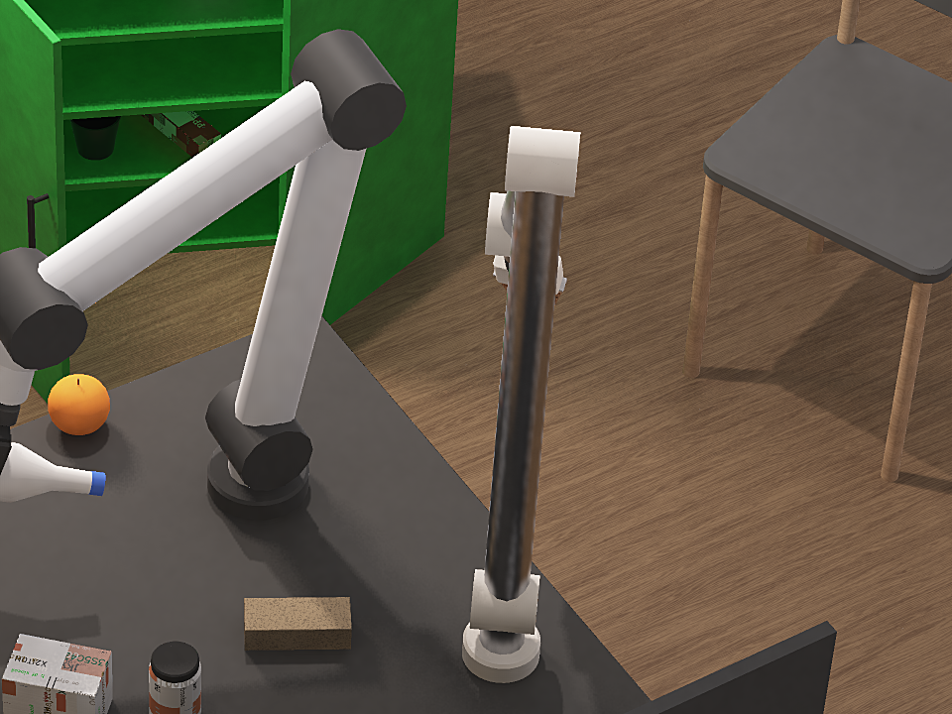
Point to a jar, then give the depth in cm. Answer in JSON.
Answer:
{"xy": [175, 679], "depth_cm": 507.0}

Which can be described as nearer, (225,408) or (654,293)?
(225,408)

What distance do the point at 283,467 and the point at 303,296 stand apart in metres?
0.285

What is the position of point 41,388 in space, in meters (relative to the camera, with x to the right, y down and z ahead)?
(-0.695, 0.050, 6.524)

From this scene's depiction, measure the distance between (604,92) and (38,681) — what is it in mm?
2380

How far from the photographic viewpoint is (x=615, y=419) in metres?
6.569

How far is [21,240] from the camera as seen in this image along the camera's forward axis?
6.354 m

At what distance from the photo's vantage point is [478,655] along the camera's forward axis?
5216 mm

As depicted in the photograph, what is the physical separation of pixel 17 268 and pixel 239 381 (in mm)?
490

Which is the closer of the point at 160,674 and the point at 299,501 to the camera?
the point at 160,674

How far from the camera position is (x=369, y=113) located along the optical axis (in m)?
5.011

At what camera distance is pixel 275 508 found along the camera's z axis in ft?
17.721

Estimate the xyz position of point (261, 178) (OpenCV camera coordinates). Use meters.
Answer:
(-0.264, -0.220, 5.013)

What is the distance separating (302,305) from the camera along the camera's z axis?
5211mm

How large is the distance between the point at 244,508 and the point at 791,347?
5.142 feet

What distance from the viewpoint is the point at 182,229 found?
5.003m

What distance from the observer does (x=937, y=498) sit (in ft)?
21.257

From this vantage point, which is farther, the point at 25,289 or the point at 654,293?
the point at 654,293
